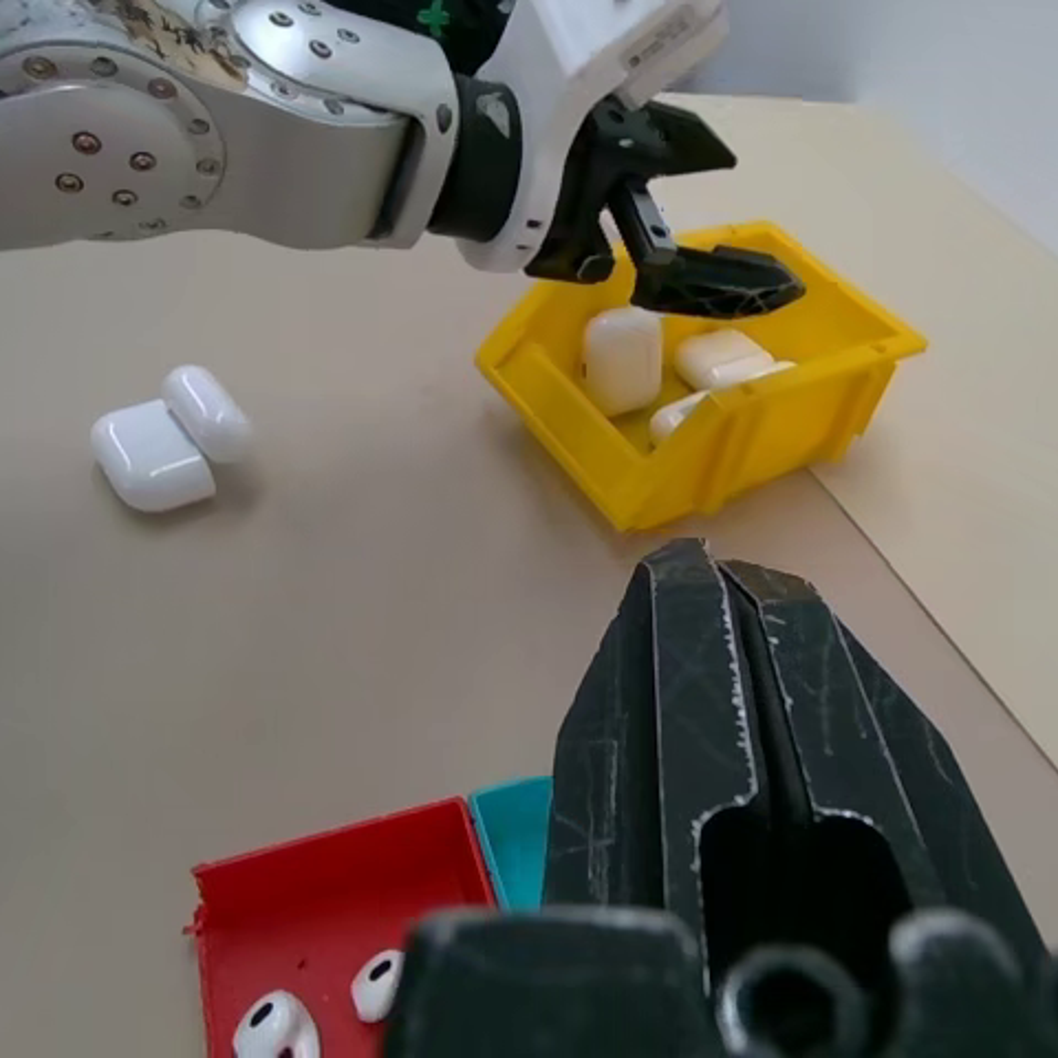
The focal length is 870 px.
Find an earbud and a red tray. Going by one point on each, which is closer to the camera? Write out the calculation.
Earbud: at (276, 1026), depth ~ 21.3 cm
Red tray: at (292, 915), depth ~ 24.0 cm
Comparison: 21.3 < 24.0
Answer: earbud
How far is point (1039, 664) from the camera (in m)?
0.384
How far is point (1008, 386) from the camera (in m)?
0.556
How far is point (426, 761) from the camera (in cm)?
28.3
